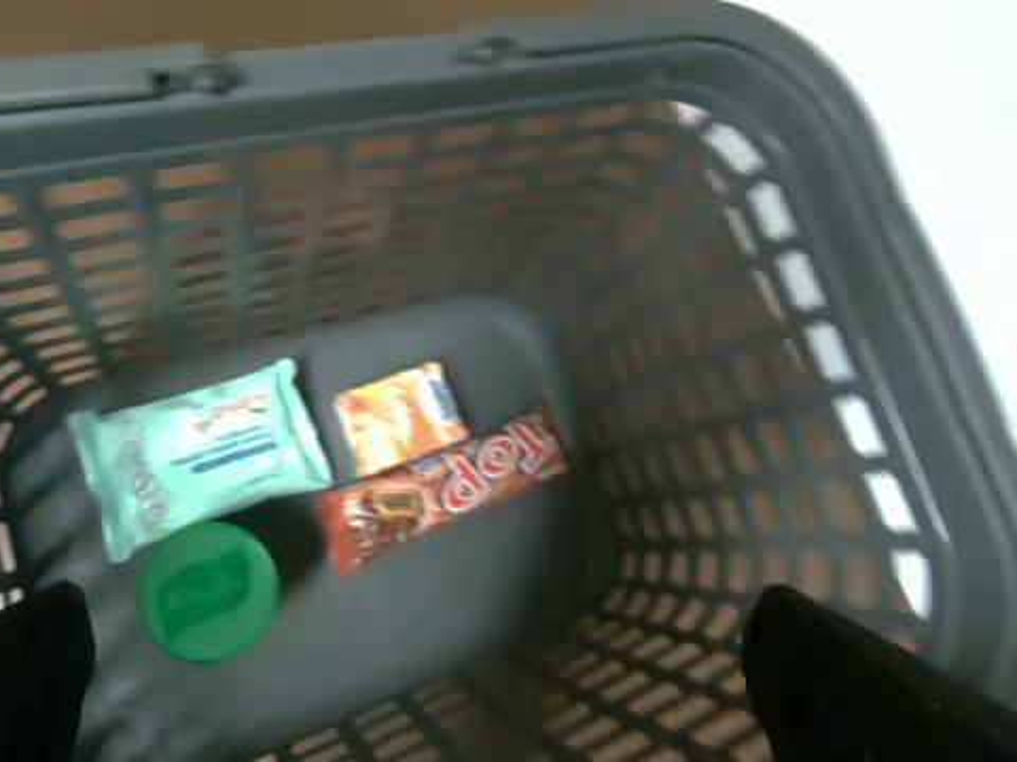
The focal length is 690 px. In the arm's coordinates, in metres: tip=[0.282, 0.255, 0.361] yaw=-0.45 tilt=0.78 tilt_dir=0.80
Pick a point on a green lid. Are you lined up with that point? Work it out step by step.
Green lid: pixel (210, 581)
Spot straight below the gripper: (248, 585)
Offset right in the image ≈ -0.017 m
Offset up in the image ≈ 0.002 m
Image right, in the arm's axes = (cos(yaw), sin(yaw)) = (cos(-0.45), sin(-0.45)) = (0.900, -0.435)
Image up, in the arm's axes = (-sin(yaw), cos(yaw)) = (0.435, 0.900)
Move = offset right × image right + offset up × image up = -0.017 × (0.900, -0.435) + 0.002 × (0.435, 0.900) = (-0.014, 0.009) m
Goal = tip + move = (0.282, 0.255) + (-0.014, 0.009) = (0.268, 0.264) m
Length of the move = √((-0.014)² + 0.009²) = 0.017 m
Lined up (within 0.02 m)? 0.017 < 0.02, so yes
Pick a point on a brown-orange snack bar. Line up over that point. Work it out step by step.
Brown-orange snack bar: pixel (479, 473)
Spot straight below the gripper: (248, 585)
Offset right in the image ≈ 0.148 m
Offset up in the image ≈ 0.070 m
Image right, in the arm's axes = (cos(yaw), sin(yaw)) = (cos(-0.45), sin(-0.45)) = (0.900, -0.435)
Image up, in the arm's axes = (-sin(yaw), cos(yaw)) = (0.435, 0.900)
Move = offset right × image right + offset up × image up = 0.148 × (0.900, -0.435) + 0.070 × (0.435, 0.900) = (0.164, -0.001) m
Goal = tip + move = (0.282, 0.255) + (0.164, -0.001) = (0.446, 0.254) m
Length of the move = √(0.164² + (-0.001)²) = 0.164 m
Lined up to begin with (within 0.02 m)? 0.164 ≥ 0.02, so no
